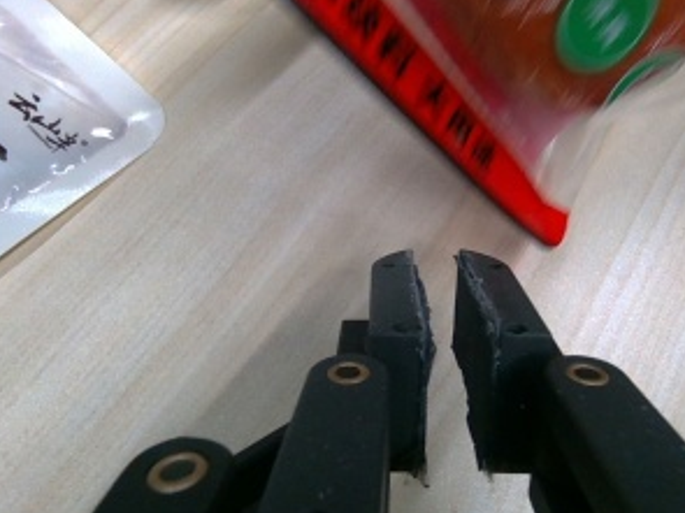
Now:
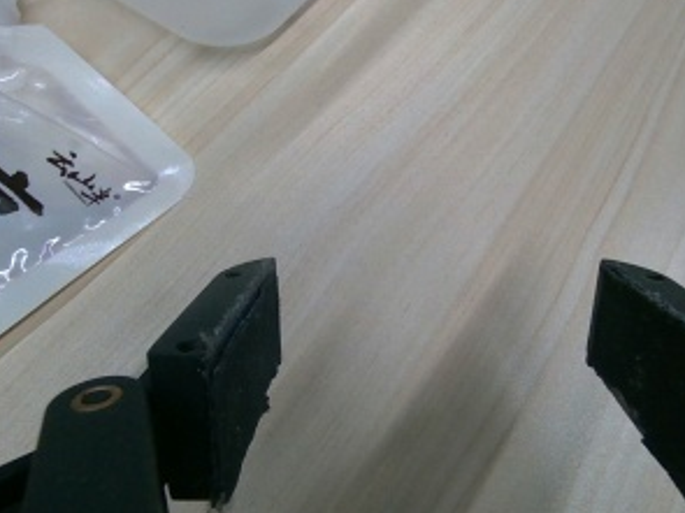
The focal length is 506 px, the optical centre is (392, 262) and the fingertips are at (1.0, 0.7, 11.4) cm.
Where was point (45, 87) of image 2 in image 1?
[3, 25]
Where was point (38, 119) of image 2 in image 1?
out of view
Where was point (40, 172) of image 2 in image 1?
[2, 116]
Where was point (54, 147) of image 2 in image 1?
[16, 89]
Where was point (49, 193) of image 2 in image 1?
[13, 138]
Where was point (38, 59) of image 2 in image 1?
out of view
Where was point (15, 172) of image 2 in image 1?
out of view
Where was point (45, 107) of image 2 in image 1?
[4, 47]
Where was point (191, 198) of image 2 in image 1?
[161, 145]
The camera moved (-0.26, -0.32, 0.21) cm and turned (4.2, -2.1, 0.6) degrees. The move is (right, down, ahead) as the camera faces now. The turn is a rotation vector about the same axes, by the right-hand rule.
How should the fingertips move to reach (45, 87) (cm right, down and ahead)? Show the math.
Match in image 1: (3, 25)
Lens distortion: small
Without the rotation = (3, 25) rotated by (-4.2, 2.1, -0.6) degrees = (41, 78)
Parallax in y = 78 - 87 = -9 px, too small to triangulate
Depth ≈ 13.5 cm
Right of the camera = (x - centre x) × depth / focal length = (45 - 392) × 13.5 / 506 = -9.3 cm
Down from the camera = (y - centre y) × depth / focal length = (87 - 262) × 13.5 / 506 = -4.7 cm
From the fingertips = (right, down, depth) - fingertips = (-9.3, -4.7, 13.5) - (1.0, 0.7, 11.4) = (-10.3, -5.4, 2.1) cm
Would closing now pinch that exact spot? no
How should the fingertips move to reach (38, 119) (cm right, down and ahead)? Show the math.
Match in image 1: out of view, so can't triangulate
Depth ≈ 13.1 cm
Right of the camera ≈ -9.3 cm
Down from the camera ≈ -3.8 cm
From the fingertips = (right, down, depth) - fingertips = (-9.3, -3.8, 13.1) - (1.0, 0.7, 11.4) = (-10.3, -4.5, 1.7) cm
Would closing now pinch that exact spot? no
